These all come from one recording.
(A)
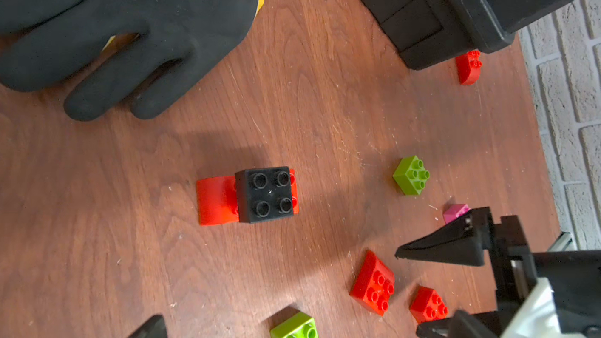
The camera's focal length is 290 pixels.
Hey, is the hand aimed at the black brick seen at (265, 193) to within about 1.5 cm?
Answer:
Nope.
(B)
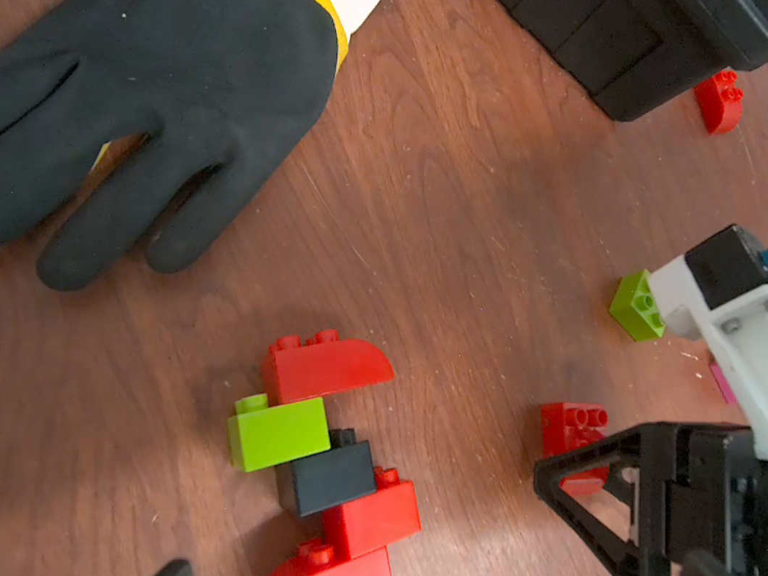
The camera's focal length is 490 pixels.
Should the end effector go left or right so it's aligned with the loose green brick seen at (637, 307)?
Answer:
right
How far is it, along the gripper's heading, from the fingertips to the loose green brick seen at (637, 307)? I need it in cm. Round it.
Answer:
22
